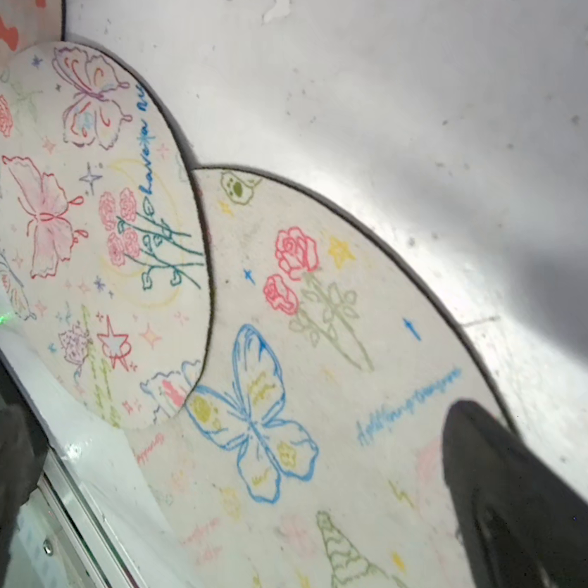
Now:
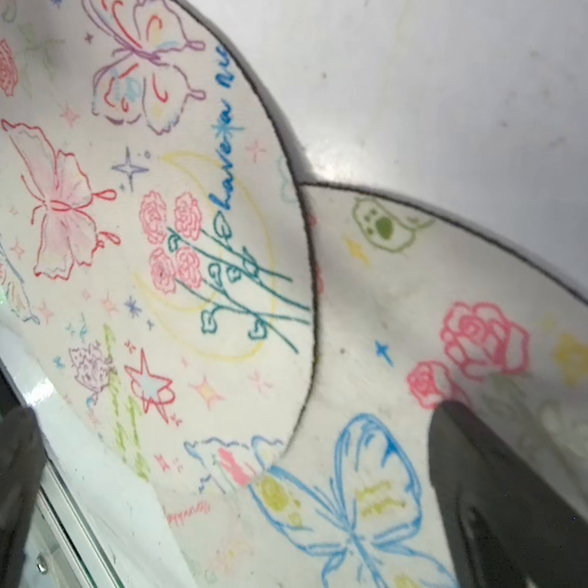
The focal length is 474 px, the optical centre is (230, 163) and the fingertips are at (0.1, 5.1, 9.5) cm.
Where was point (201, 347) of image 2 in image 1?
[144, 301]
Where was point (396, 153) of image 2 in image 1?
[238, 140]
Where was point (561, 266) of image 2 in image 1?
[325, 195]
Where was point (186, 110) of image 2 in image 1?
[121, 129]
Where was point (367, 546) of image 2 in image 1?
[259, 427]
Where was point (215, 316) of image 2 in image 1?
[150, 275]
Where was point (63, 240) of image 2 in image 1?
[49, 244]
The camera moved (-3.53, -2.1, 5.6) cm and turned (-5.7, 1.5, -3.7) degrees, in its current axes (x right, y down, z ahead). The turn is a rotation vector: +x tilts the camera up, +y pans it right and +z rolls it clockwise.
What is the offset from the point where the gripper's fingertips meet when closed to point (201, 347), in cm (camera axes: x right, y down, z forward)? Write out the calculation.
Match in image 1: (144, 301)
Lens distortion: small
Without the rotation = (144, 301) rotated by (5.7, -1.5, 3.7) degrees = (126, 246)
Parallax in y = 246 - 347 = -101 px
Pixels from centre = 246 - 163 = 83 px
Depth = (focal length · move down - pixels from centre · move ahead) / parallax = (474 · (-2.1) - 83 · 5.6) / (-101) = (-995.4 - 464.8) / (-101) = -1460.2 / (-101) = 14.5 cm
Right of the camera ≈ -0.9 cm
Down from the camera ≈ 5.3 cm
Offset = (right, down, depth) - fingertips = (-0.9, 5.3, 14.5) - (0.1, 5.1, 9.5) = (-1.0, 0.2, 5.0) cm
Between the fingers? no
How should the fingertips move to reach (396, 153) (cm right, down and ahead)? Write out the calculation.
Match in image 1: (238, 140)
Lens distortion: small
Without the rotation = (238, 140) rotated by (5.7, -1.5, 3.7) degrees = (229, 93)
Parallax in x = 229 - 396 = -167 px
Pixels from centre = 229 - 230 = -1 px
Depth = (focal length · move right - pixels from centre · move ahead) / parallax = (474 · (-3.53) - (-1) · 5.6) / (-167) = (-1673.22 - (-5.6)) / (-167) = -1667.62 / (-167) = 10.0 cm
Right of the camera = (x - centre x) · depth / focal length = (396 - 230) · 10.0 / 474 = 3.5 cm
Down from the camera = (y - centre y) · depth / focal length = (153 - 163) · 10.0 / 474 = -0.2 cm
Offset = (right, down, depth) - fingertips = (3.5, -0.2, 10.0) - (0.1, 5.1, 9.5) = (3.4, -5.3, 0.5) cm
Between the fingers? no
